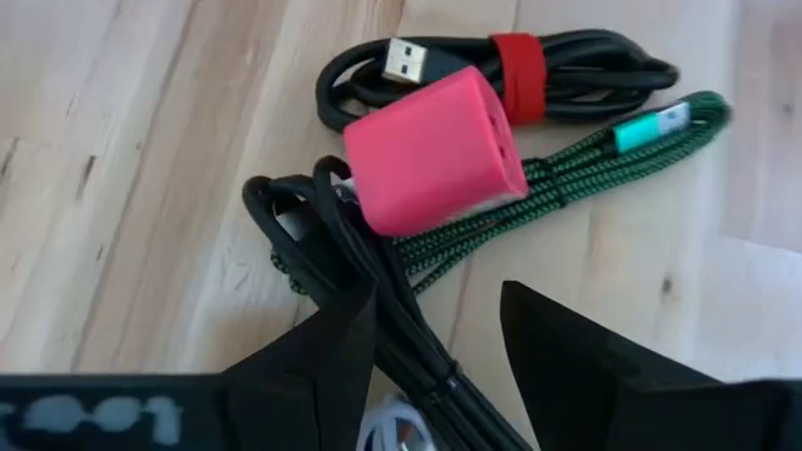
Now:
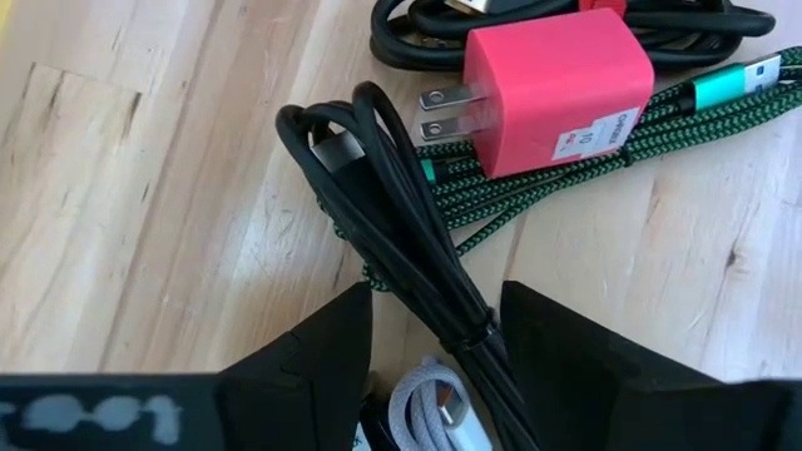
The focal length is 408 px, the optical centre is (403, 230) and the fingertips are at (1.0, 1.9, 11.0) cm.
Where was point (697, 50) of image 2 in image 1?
[614, 100]
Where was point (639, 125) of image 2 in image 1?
[568, 170]
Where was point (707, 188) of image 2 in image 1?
[639, 221]
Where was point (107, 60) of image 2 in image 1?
[61, 126]
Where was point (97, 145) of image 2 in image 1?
[50, 210]
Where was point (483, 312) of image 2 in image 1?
[447, 365]
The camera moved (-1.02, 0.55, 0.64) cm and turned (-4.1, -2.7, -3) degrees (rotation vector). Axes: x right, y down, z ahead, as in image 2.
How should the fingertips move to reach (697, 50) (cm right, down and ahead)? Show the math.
Match in image 1: (614, 100)
Lens distortion: small
Corrected for the turn = (614, 100) rotated by (4.1, 2.7, 3) degrees = (653, 75)
Shift in x = 653 - 697 = -44 px
Pixels from centre = 653 - 403 = 250 px
Depth = (focal length × move right - pixels from centre × move ahead) / shift = (408 × (-1.02) - 250 × 0.64) / (-44) = (-416.16 - 160) / (-44) = -576.16 / (-44) = 13.1 cm
Right of the camera ≈ 9.6 cm
Down from the camera ≈ -5.9 cm
From the fingertips = (right, down, depth) - fingertips = (9.6, -5.9, 13.1) - (1.0, 1.9, 11.0) = (8.6, -7.8, 2.1) cm
Between the fingers? no
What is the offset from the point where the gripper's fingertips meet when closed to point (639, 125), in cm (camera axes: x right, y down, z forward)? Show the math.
Match in image 1: (568, 170)
Lens distortion: small
Corrected for the turn = (568, 170) rotated by (4.1, 2.7, 3) degrees = (597, 148)
Shift in x = 597 - 639 = -42 px
Pixels from centre = 597 - 403 = 194 px
Depth = (focal length × move right - pixels from centre × move ahead) / shift = (408 × (-1.02) - 194 × 0.64) / (-42) = (-416.16 - 124.16) / (-42) = -540.32 / (-42) = 12.9 cm
Right of the camera = (x - centre x) × depth / focal length = (639 - 403) × 12.9 / 408 = 7.5 cm
Down from the camera = (y - centre y) × depth / focal length = (125 - 230) × 12.9 / 408 = -3.3 cm
From the fingertips = (right, down, depth) - fingertips = (7.5, -3.3, 12.9) - (1.0, 1.9, 11.0) = (6.5, -5.2, 1.9) cm
Between the fingers? no
